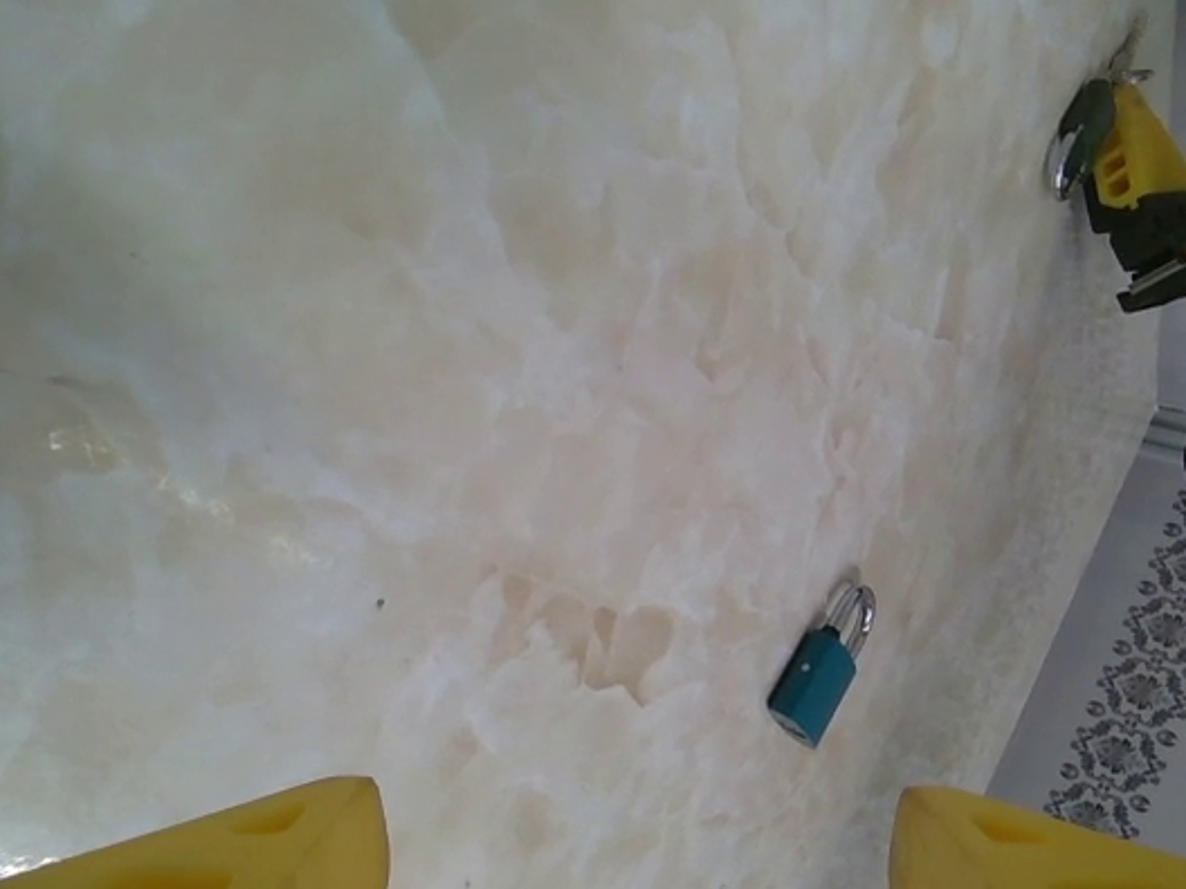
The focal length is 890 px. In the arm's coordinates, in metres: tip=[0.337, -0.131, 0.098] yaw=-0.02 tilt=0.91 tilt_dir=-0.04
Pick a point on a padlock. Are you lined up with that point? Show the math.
Padlock: at (809, 690)
Where the gripper would land if it went straight down: (225, 573)
Error right in the picture ≈ 0.185 m
Error up in the picture ≈ -0.129 m
Picture right, in the arm's axes = (cos(yaw), sin(yaw)) = (cos(-0.02), sin(-0.02)) = (1.000, -0.020)
Picture up, in the arm's axes = (-sin(yaw), cos(yaw)) = (0.020, 1.000)
Move = error right × picture right + error up × picture up = 0.185 × (1.000, -0.020) + (-0.129) × (0.020, 1.000) = (0.182, -0.133) m
Goal = tip + move = (0.337, -0.131) + (0.182, -0.133) = (0.519, -0.264) m
Length of the move = √(0.182² + (-0.133)²) = 0.225 m
Lined up (within 0.02 m)? 0.225 ≥ 0.02, so no
